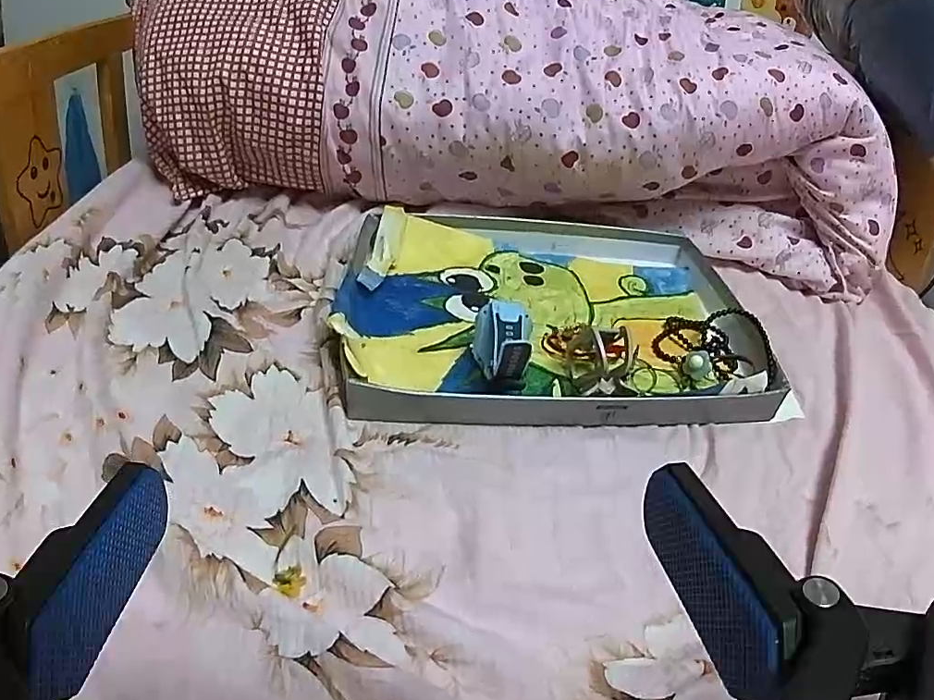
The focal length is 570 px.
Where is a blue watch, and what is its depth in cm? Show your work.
Pixel: (501, 345)
Edges: (501, 301), (501, 390)
Size in pixels = 390 - 301 = 89 px
Real size ≈ 6.4 cm
Depth = focal length * real size / size in pixels = 570 * 6.4 / 89 = 41.0 cm
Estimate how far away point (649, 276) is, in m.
0.55
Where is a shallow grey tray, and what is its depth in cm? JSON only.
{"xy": [545, 410], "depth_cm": 37.0}
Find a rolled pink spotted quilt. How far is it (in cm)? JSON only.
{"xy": [535, 81], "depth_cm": 52.3}
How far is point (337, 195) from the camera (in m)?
0.64
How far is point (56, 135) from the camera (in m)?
0.54
